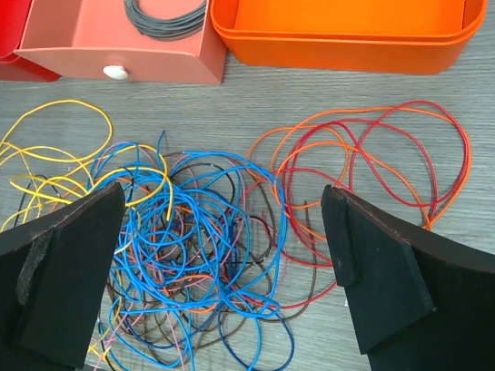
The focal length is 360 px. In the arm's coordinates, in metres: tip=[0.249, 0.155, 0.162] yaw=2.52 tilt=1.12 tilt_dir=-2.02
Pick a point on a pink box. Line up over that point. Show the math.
Pink box: at (79, 33)
Going straight down, the gripper lands at: (286, 212)
Gap right in the picture ≈ -0.215 m
Gap up in the picture ≈ 0.194 m
Picture right, in the arm's axes = (cos(yaw), sin(yaw)) = (cos(2.52), sin(2.52)) = (-0.813, 0.582)
Picture up, in the arm's axes = (-sin(yaw), cos(yaw)) = (-0.582, -0.813)
Move = gap right * picture right + gap up * picture up = -0.215 * (-0.813, 0.582) + 0.194 * (-0.582, -0.813) = (0.062, -0.283) m
New position = tip + move = (0.249, 0.155) + (0.062, -0.283) = (0.311, -0.128) m
Length of the move = sqrt(0.062^2 + (-0.283)^2) = 0.290 m
Lined up to begin with (within 0.02 m)? 0.290 >= 0.02, so no
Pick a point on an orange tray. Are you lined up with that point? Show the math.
Orange tray: at (358, 3)
Going straight down, the gripper lands at: (286, 212)
Gap right in the picture ≈ 0.067 m
Gap up in the picture ≈ 0.171 m
Picture right, in the arm's axes = (cos(yaw), sin(yaw)) = (cos(2.52), sin(2.52)) = (-0.813, 0.582)
Picture up, in the arm's axes = (-sin(yaw), cos(yaw)) = (-0.582, -0.813)
Move = gap right * picture right + gap up * picture up = 0.067 * (-0.813, 0.582) + 0.171 * (-0.582, -0.813) = (-0.154, -0.100) m
New position = tip + move = (0.249, 0.155) + (-0.154, -0.100) = (0.095, 0.055) m
Length of the move = sqrt((-0.154)^2 + (-0.100)^2) = 0.184 m
Lined up (within 0.02 m)? 0.184 >= 0.02, so no
